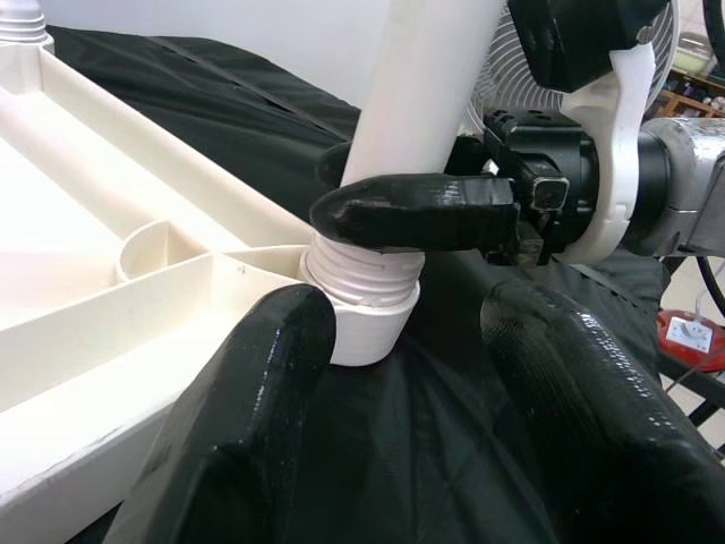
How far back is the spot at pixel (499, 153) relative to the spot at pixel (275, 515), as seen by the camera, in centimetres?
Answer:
11.5 centimeters
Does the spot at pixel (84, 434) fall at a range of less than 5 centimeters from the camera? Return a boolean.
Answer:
False
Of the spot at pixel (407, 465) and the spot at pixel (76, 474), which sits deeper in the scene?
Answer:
The spot at pixel (407, 465)
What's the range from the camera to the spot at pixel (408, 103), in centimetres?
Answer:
16.0 centimeters
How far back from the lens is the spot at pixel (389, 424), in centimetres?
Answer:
18.0 centimeters
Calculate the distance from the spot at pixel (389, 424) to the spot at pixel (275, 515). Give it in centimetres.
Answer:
12.1 centimeters
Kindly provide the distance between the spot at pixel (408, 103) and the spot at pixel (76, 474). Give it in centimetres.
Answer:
14.4 centimeters
